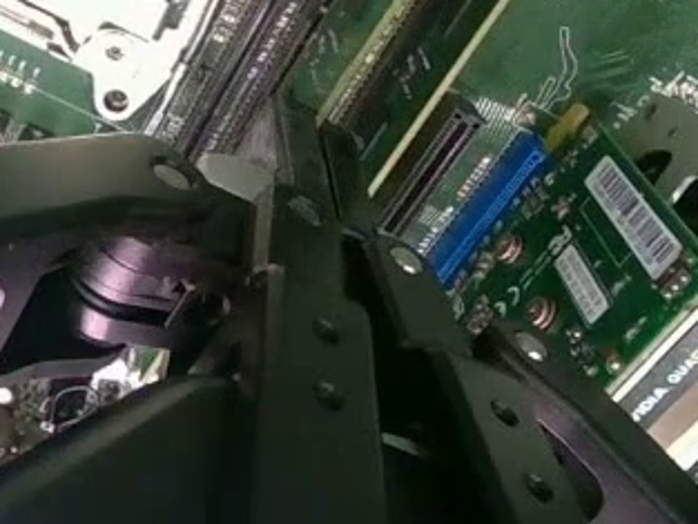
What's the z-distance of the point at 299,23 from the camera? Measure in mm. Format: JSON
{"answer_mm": 183}
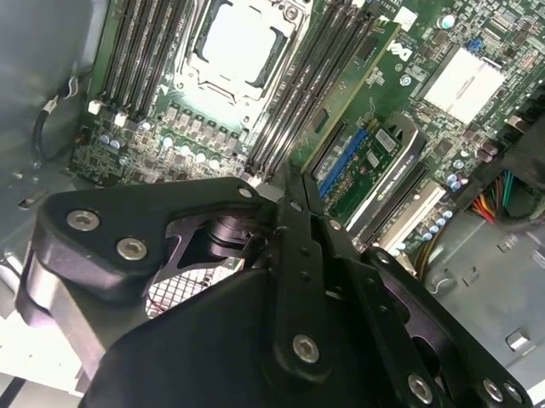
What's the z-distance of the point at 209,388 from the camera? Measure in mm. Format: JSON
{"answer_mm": 57}
